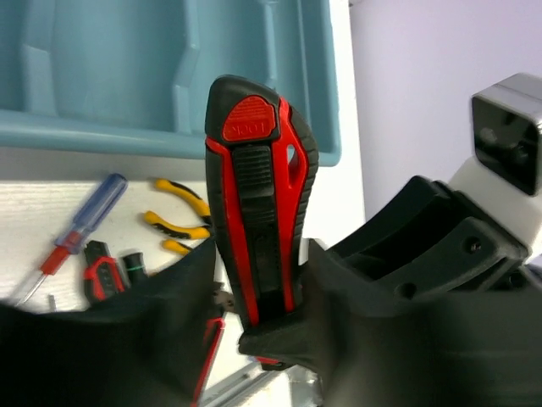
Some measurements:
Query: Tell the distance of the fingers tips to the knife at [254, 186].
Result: 0.044 m
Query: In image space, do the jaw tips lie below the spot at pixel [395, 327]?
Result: no
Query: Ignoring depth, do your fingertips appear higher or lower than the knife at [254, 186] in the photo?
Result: lower
